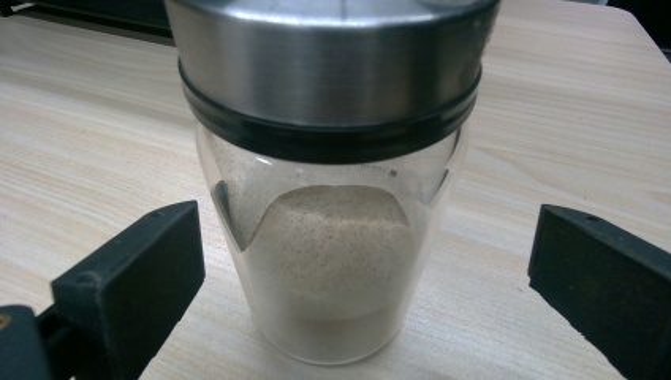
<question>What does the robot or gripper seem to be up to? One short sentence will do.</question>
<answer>It seems to be lining up its open jaws to grasp the glass container between them.</answer>
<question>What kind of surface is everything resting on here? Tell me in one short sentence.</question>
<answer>It's a light tabletop with a wood-grain look.</answer>
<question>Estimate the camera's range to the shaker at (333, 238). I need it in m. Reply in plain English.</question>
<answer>The photo places the shaker at (333, 238) at a depth of 0.071 metres.</answer>
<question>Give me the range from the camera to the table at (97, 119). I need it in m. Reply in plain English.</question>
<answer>In this image, the depth of the table at (97, 119) is roughly 0.213 metres.</answer>
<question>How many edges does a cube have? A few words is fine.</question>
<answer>Twelve edges</answer>
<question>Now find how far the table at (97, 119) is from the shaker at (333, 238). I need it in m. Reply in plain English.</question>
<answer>The direct distance between the shaker at (333, 238) and the table at (97, 119) works out to 0.212 metres.</answer>
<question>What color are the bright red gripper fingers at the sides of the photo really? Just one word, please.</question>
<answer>Black</answer>
